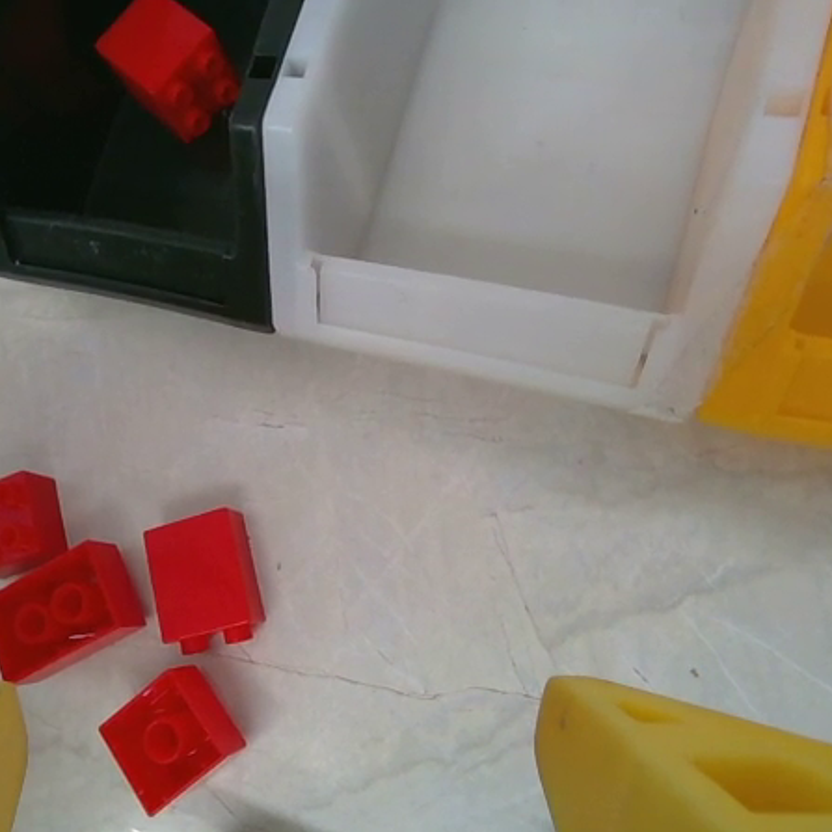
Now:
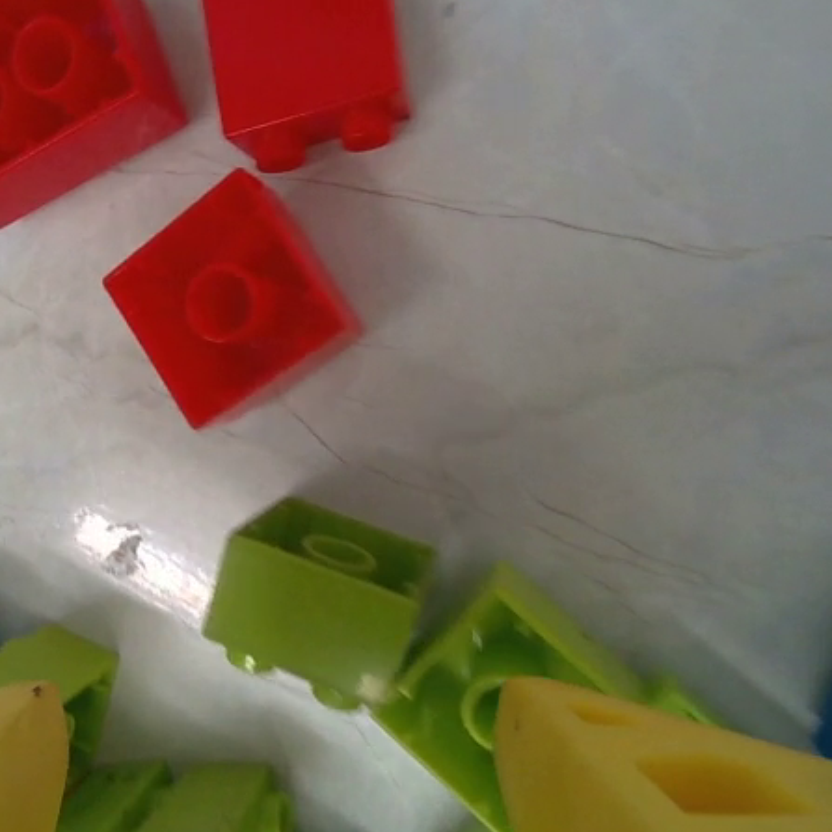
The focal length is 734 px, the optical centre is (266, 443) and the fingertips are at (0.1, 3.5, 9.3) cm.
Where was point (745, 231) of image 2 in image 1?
[437, 684]
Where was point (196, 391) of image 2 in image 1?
[150, 793]
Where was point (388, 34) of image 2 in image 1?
[242, 594]
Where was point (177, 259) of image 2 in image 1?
[138, 717]
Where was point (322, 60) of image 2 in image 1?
[211, 606]
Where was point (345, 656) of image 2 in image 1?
out of view
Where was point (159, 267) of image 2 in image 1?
[128, 722]
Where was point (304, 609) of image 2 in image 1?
out of view
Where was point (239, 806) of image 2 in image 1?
out of view
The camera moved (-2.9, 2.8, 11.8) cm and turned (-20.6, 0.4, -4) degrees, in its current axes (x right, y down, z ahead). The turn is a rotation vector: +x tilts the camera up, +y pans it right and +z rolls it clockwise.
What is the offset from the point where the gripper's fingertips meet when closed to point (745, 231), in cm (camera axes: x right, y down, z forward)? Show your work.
In image 1: (437, 684)
Lens distortion: small
With the camera's turn undone = (437, 684) rotated by (20.6, -0.4, 4) degrees = (416, 422)
Disparity in x = 416 − 745 = -329 px
Pixels from centre = 416 − 266 = 150 px
Depth = (focal length × move right − pixels from centre × move ahead) ÷ disparity = (734 × (-2.9) − 150 × 11.8) ÷ (-329) = (-2128.6 − 1770) ÷ (-329) = -3898.6 ÷ (-329) = 11.8 cm
Right of the camera = (x − centre x) × depth ÷ focal length = (745 − 266) × 11.8 ÷ 734 = 7.7 cm
Down from the camera = (y − centre y) × depth ÷ focal length = (231 − 443) × 11.8 ÷ 734 = -3.4 cm
From the fingertips = (right, down, depth) − fingertips = (7.7, -3.4, 11.8) − (0.1, 3.5, 9.3) = (7.6, -6.9, 2.5) cm
Is that point where the fingertips would close? no
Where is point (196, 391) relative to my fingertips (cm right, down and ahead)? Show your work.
In image 1: (150, 793)
Lens distortion: small
With the camera's turn undone = (150, 793) rotated by (20.6, -0.4, 4) degrees = (142, 498)
Disparity in y = 498 − 391 = 107 px
Pixels from centre = 498 − 443 = 55 px
Depth = (focal length × move down − pixels from centre × move ahead) ÷ disparity = (734 × 2.8 − 55 × 11.8) ÷ 107 = (2055.2 − 649) ÷ 107 = 1406.2 ÷ 107 = 13.1 cm
Right of the camera = (x − centre x) × depth ÷ focal length = (196 − 266) × 13.1 ÷ 734 = -1.2 cm
Down from the camera = (y − centre y) × depth ÷ focal length = (391 − 443) × 13.1 ÷ 734 = -0.9 cm
From the fingertips = (right, down, depth) − fingertips = (-1.2, -0.9, 13.1) − (0.1, 3.5, 9.3) = (-1.3, -4.4, 3.8) cm
Is that point where the fingertips would close? no
